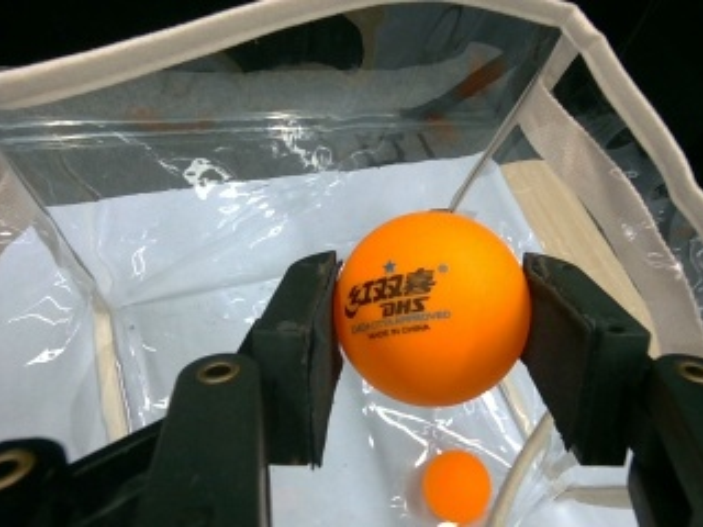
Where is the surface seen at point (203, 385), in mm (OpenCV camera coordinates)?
(-20, 16, 66)

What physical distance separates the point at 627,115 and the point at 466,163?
0.843 feet

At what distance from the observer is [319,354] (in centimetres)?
7.7

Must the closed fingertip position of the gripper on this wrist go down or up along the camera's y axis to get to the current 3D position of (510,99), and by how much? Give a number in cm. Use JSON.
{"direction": "up", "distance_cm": 9.2}

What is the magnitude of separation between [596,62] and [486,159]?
104 mm

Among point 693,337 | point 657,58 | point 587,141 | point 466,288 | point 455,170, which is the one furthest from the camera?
point 657,58

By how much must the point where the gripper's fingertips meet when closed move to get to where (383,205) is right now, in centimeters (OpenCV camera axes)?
(0.9, -5.4, 28.2)

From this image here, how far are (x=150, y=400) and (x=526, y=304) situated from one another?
10.42 inches

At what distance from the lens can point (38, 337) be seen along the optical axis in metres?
0.295

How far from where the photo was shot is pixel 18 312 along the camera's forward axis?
0.984ft

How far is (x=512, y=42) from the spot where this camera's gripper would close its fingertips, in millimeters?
163

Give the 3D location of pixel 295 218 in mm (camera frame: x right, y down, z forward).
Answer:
(-42, -34, 369)

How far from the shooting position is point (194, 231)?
13.60 inches

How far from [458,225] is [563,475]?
0.291 m

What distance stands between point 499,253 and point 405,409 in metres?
0.258

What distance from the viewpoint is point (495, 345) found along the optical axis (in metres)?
0.073

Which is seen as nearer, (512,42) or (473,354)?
(473,354)

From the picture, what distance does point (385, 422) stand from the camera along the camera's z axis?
1.011 ft

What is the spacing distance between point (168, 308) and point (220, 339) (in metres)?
0.040

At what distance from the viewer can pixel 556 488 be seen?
0.303 metres

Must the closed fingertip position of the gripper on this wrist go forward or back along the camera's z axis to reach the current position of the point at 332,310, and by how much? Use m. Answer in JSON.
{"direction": "back", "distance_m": 0.025}

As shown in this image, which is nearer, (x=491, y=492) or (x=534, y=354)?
(x=534, y=354)

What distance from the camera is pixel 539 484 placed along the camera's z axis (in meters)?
0.305

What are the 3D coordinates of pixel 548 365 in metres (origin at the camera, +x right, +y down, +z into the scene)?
(0.034, 0.018, 0.080)

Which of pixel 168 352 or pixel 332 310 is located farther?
pixel 168 352

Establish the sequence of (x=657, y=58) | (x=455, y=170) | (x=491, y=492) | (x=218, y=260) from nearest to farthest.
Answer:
(x=491, y=492) → (x=218, y=260) → (x=455, y=170) → (x=657, y=58)

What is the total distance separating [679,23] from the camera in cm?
104.2
